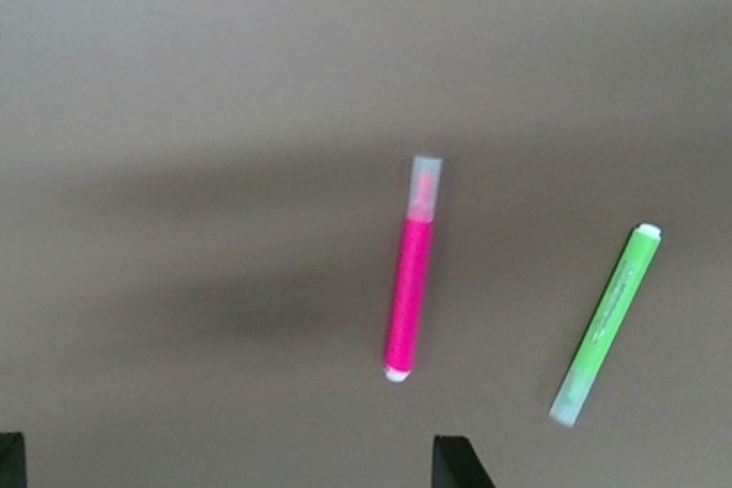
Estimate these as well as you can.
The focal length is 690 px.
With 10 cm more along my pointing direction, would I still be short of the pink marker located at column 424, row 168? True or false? True.
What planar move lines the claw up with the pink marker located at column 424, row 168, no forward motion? 9 cm to the right; 5 cm up.
